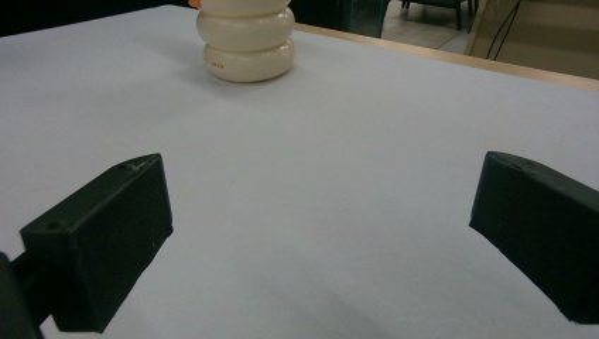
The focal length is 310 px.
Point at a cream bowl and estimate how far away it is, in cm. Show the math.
Position in the image: (250, 67)
Opposite edges: (207, 64), (293, 59)
Apparent size = √((293 − 207)² + (64 − 59)²) = 86 px
Real size ≈ 9.2 cm
Distance = focal length × real size / apparent size = 310 × 9.2 / 86 = 33.2 cm
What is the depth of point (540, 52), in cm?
121.7
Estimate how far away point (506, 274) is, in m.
0.149
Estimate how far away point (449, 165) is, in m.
0.215
